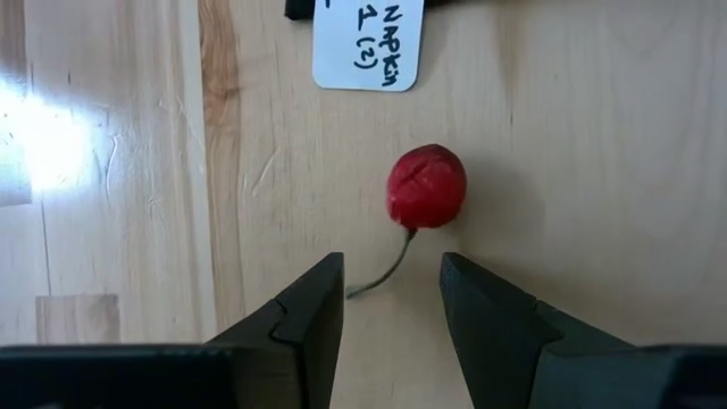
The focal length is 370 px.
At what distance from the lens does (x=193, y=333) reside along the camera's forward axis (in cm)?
13.7

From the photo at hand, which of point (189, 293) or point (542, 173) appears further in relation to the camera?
point (189, 293)

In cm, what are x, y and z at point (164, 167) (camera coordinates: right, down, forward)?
(-7.8, -1.5, 14.1)

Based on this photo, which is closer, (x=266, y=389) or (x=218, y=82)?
(x=266, y=389)

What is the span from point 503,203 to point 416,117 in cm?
3.8

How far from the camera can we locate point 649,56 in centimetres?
10.0

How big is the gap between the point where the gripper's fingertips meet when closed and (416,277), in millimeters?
9

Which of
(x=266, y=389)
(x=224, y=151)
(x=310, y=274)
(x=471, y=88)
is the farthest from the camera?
(x=224, y=151)

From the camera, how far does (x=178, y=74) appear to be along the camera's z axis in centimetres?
14.0

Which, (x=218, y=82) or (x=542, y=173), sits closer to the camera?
(x=542, y=173)

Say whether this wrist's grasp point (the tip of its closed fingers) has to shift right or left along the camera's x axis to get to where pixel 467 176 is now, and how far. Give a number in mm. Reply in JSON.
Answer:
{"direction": "right", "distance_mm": 21}

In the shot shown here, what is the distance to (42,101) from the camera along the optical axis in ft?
0.515

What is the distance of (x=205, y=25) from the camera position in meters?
0.137

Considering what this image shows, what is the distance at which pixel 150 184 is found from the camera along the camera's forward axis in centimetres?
14.2

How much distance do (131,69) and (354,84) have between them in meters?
0.095

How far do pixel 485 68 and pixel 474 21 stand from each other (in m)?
0.015

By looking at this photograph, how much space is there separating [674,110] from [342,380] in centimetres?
12.6

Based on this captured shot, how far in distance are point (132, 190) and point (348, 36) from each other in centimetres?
10.2

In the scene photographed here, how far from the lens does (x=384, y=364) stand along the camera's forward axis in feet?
0.388

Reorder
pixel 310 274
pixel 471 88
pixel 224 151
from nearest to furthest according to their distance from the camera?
pixel 310 274
pixel 471 88
pixel 224 151

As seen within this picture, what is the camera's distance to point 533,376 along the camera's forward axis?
0.060 meters

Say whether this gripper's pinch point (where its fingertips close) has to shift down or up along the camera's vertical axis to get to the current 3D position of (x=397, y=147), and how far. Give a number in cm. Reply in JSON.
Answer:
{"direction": "up", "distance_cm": 3.8}

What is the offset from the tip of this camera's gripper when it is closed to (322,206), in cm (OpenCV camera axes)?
(-2.5, -2.0, 1.5)

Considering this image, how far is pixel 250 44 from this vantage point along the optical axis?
0.132 m

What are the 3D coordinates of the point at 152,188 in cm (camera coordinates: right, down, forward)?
(-8.3, -0.8, 14.2)

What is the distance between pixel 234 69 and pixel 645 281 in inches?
5.79

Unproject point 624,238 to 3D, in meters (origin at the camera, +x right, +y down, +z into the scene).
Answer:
(0.072, 0.008, 0.102)
